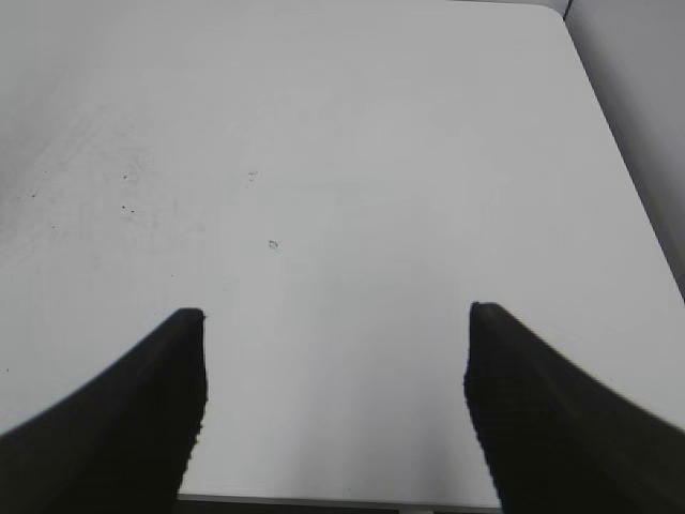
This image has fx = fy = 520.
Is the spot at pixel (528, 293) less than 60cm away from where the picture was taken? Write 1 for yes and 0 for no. 1
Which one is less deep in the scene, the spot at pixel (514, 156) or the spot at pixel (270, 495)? The spot at pixel (270, 495).
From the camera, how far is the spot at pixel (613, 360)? 36.6cm.
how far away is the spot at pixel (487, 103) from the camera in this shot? 53.8cm.
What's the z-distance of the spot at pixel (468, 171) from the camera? 47.6cm.
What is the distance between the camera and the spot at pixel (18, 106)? 51.6cm.
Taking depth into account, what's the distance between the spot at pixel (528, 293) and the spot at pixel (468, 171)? 13.2cm.
